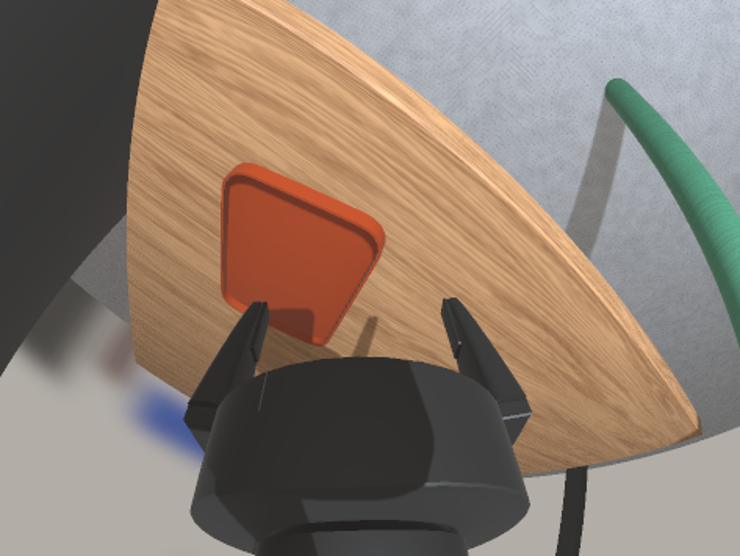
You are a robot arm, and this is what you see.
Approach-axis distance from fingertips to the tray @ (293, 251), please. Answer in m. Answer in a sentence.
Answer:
The gripper's remaining advance to be level with the tray is 0.117 m.
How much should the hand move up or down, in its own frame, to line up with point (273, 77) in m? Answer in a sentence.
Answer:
On the wrist cam picture, point (273, 77) is away from where the fingers aim, vertically, by 0.087 m up.
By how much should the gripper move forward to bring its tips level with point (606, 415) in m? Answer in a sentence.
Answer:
Only counting the approach direction, point (606, 415) is forward of the fingertip plane by 0.065 m.
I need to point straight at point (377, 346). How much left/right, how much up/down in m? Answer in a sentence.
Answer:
In the wrist camera view, aligning the jaws with point (377, 346) takes a move of 0.022 m right and 0.155 m down.
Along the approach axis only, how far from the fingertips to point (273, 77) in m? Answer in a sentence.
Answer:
Measured along the approach axis, the fingertips are short of point (273, 77) by 0.082 m.
